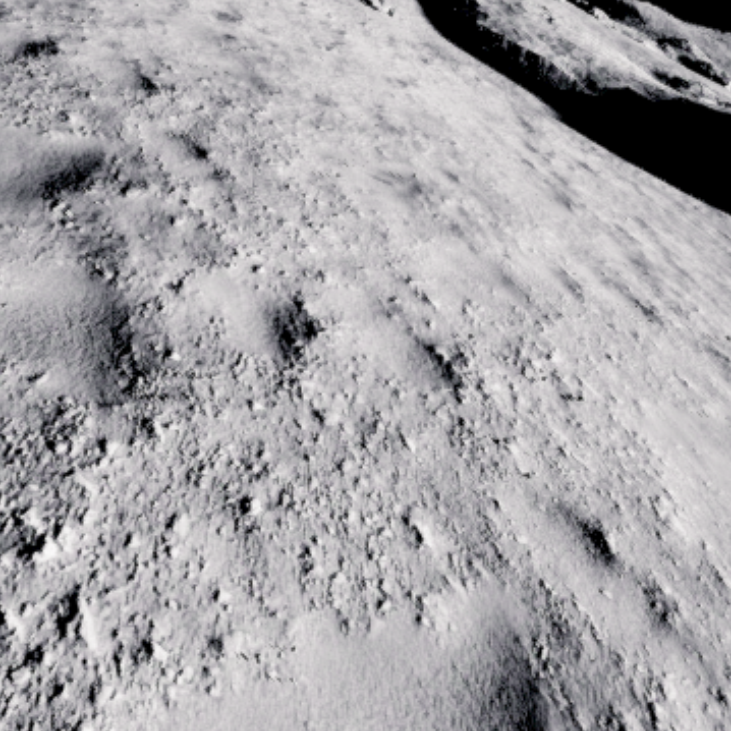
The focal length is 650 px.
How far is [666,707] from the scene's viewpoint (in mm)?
3202

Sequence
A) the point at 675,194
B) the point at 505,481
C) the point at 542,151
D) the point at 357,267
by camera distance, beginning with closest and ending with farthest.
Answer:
the point at 505,481
the point at 357,267
the point at 542,151
the point at 675,194

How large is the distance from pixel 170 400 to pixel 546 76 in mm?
26690

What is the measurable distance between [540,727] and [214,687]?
4.33 ft

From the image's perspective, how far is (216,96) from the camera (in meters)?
6.72

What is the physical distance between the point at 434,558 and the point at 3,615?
1.86 m

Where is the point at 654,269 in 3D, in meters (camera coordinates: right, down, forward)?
(3.88, -1.38, 9.44)

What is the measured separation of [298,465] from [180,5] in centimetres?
901

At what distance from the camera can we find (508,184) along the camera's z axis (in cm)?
962

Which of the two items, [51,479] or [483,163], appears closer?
[51,479]

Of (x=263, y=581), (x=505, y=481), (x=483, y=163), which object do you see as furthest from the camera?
(x=483, y=163)

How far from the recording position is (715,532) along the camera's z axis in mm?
4510

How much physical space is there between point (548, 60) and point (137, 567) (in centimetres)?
2792

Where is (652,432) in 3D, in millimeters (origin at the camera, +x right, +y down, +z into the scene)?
(2065, 448, 5225)

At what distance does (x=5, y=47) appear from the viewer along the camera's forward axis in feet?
17.4

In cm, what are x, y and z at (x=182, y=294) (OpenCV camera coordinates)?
(-112, -44, 382)

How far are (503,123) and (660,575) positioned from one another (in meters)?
13.4

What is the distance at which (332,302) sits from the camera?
177 inches

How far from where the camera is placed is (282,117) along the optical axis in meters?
7.22

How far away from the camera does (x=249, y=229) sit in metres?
4.74

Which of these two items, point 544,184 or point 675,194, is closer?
point 544,184

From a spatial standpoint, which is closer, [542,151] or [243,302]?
[243,302]

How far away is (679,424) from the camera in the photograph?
558cm
